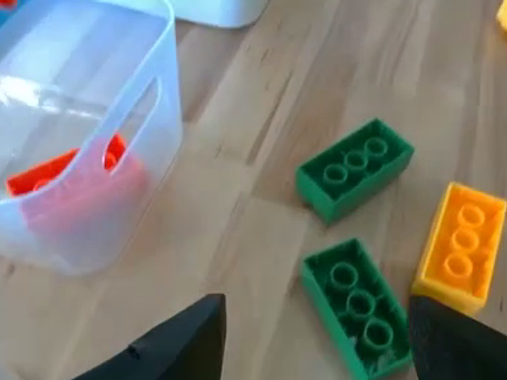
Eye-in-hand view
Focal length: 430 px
Input: I'm curious, is the green block seen at (359, 310) wider than 2 cm?
Output: yes
Input: left or right: which way does the green block seen at (359, 310) go to reach the orange block seen at (454, 276)?
Output: right
